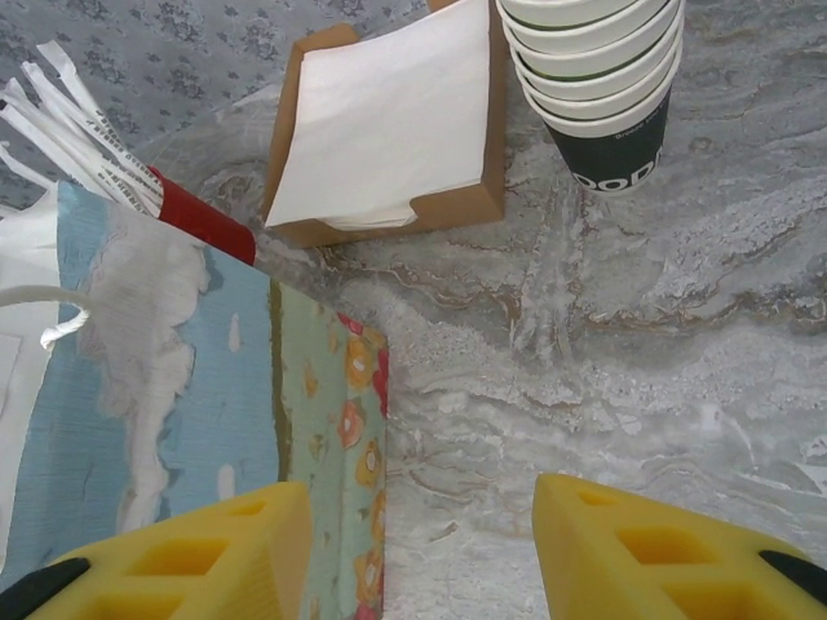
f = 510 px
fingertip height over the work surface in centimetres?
I'd estimate 27.1 centimetres.
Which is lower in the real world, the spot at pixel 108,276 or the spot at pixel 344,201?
The spot at pixel 344,201 is lower.
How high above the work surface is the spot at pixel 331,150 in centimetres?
It's 4.6 centimetres up.
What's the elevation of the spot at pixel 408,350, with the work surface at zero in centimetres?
Its height is 0.0 centimetres.
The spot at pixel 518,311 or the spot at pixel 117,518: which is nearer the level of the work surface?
The spot at pixel 518,311 is lower.
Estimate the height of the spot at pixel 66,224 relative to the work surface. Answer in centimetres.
Its height is 26.5 centimetres.
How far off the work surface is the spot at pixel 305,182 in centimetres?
Its height is 5.2 centimetres.
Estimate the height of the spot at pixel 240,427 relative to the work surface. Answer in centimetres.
It's 16.7 centimetres up.
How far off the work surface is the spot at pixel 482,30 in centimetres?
It's 4.3 centimetres up.
